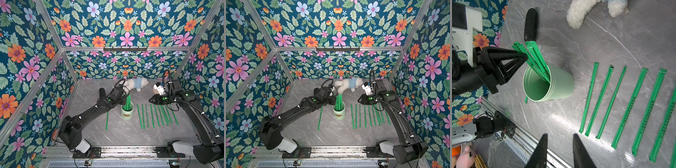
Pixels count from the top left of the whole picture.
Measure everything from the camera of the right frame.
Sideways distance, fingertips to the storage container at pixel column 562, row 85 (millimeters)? Looks like 14 mm right.
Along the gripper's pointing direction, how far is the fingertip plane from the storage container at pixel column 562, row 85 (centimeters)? About 19.6 cm.
